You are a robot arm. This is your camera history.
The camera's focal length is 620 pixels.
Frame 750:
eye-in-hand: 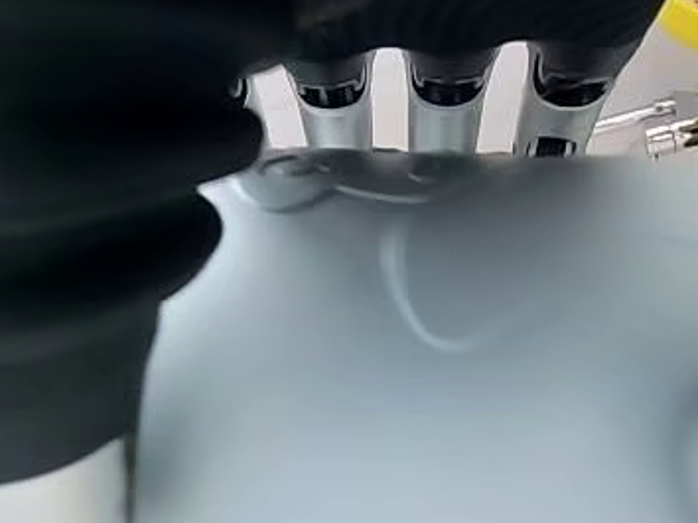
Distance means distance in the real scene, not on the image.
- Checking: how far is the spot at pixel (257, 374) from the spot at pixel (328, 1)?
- 0.053 meters.
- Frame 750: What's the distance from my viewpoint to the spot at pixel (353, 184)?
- 0.105 meters.
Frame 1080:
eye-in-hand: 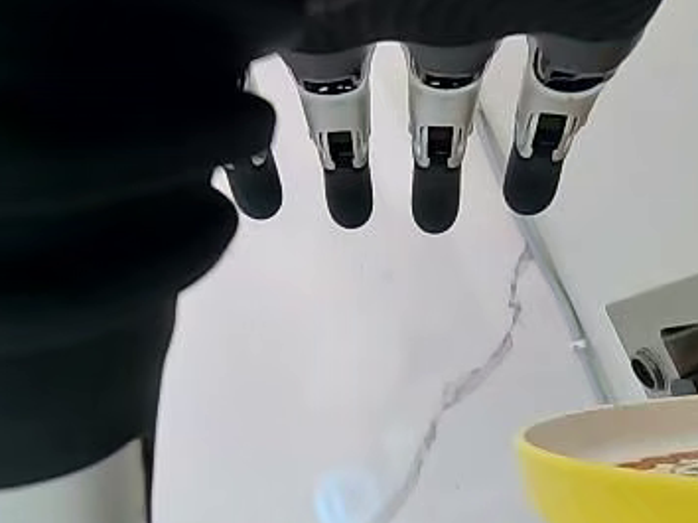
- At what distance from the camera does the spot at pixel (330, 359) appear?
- 0.518 meters.
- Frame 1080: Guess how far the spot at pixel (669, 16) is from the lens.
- 0.243 meters.
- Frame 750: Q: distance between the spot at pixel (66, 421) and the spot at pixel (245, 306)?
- 0.036 meters.
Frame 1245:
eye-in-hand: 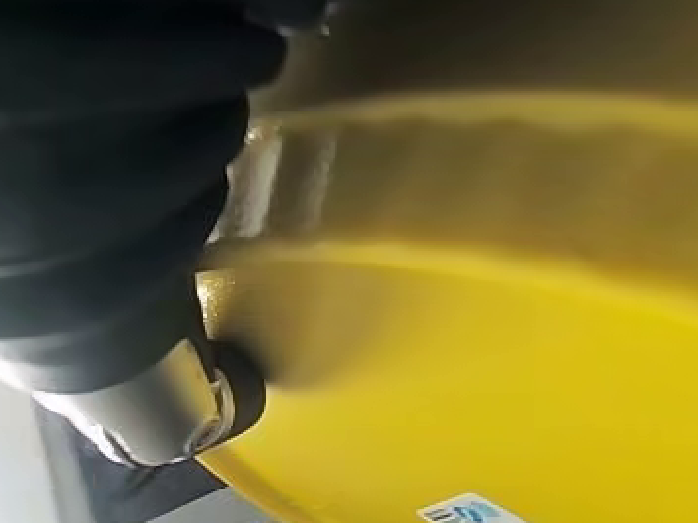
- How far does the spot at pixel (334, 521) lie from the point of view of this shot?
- 0.190 meters.
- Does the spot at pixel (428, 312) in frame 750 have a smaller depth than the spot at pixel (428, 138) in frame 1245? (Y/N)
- N.
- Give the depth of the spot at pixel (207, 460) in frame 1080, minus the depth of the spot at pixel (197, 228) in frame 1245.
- 0.453 meters.
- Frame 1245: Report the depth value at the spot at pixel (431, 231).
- 0.061 meters.
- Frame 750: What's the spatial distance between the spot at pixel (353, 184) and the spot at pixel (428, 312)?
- 0.026 meters.
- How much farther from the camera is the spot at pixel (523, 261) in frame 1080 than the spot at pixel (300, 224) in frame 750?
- 0.401 meters.
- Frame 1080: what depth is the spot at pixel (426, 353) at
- 0.508 meters.
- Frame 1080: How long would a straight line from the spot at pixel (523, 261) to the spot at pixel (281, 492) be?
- 0.279 meters.
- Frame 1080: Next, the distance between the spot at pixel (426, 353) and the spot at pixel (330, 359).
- 0.081 meters.
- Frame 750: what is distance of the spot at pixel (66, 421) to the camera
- 0.066 meters.
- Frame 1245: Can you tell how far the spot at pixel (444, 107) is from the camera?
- 0.064 meters.
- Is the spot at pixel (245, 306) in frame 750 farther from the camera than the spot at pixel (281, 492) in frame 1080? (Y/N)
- N.
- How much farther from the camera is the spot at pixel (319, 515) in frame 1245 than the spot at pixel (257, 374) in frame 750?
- 0.095 meters.
